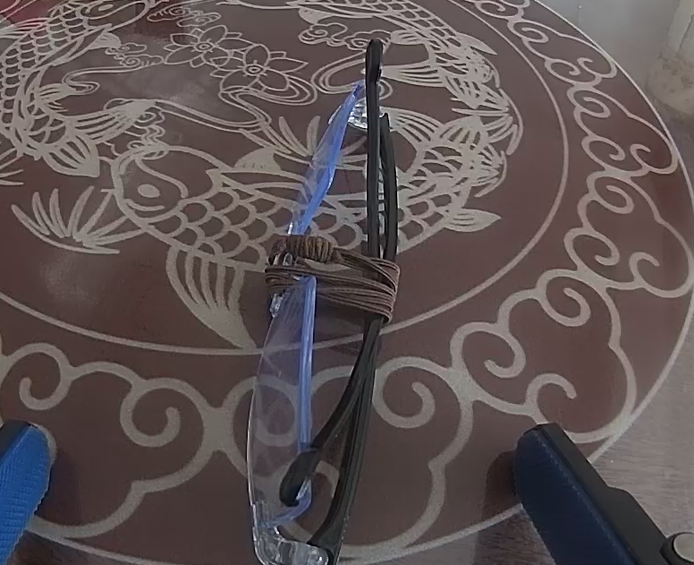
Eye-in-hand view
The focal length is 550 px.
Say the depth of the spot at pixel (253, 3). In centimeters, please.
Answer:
around 22.4 cm
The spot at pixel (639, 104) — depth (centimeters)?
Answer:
around 21.1 cm
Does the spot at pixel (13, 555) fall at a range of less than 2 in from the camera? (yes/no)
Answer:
no
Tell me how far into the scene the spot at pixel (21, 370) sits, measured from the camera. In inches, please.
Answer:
around 4.6 in
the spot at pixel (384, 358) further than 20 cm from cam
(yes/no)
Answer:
no
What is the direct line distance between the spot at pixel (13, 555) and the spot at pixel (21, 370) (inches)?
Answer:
around 1.8 in
